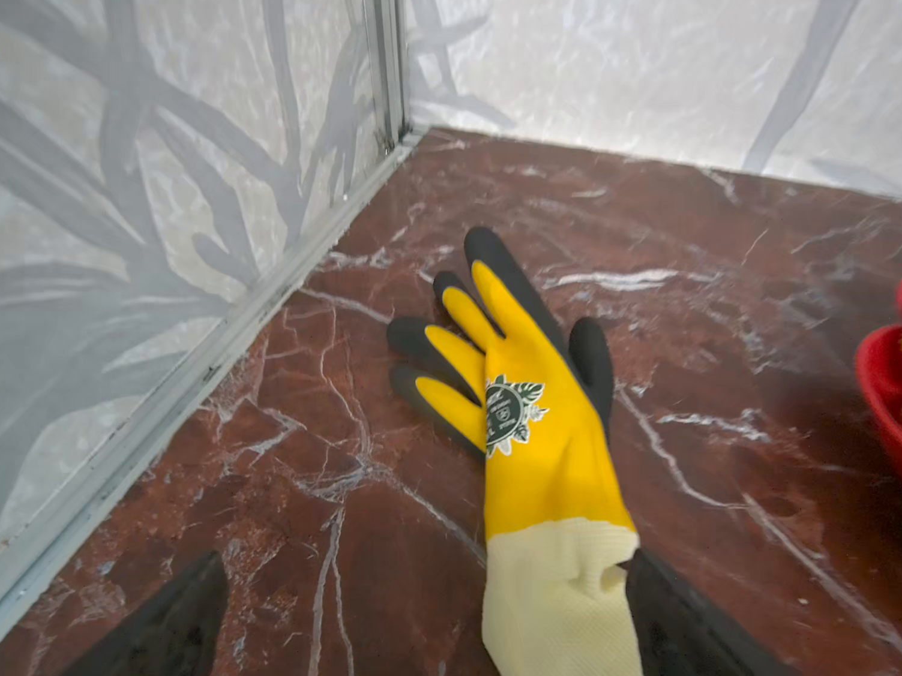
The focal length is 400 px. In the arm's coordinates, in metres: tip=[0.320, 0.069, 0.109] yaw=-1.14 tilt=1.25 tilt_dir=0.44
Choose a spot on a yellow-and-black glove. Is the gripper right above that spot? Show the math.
Yellow-and-black glove: at (532, 390)
Where the gripper would land: (426, 656)
Offset right in the picture ≈ 0.050 m
Offset up in the picture ≈ 0.086 m
Picture right, in the arm's axes = (cos(yaw), sin(yaw)) = (cos(-1.14), sin(-1.14)) = (0.418, -0.909)
Picture up, in the arm's axes = (-sin(yaw), cos(yaw)) = (0.909, 0.418)
Move = offset right × picture right + offset up × picture up = 0.050 × (0.418, -0.909) + 0.086 × (0.909, 0.418) = (0.099, -0.010) m
New position = tip + move = (0.320, 0.069) + (0.099, -0.010) = (0.419, 0.059) m
Length of the move = √(0.099² + (-0.010)²) = 0.100 m
Lined up (within 0.02 m)? 0.100 ≥ 0.02, so no
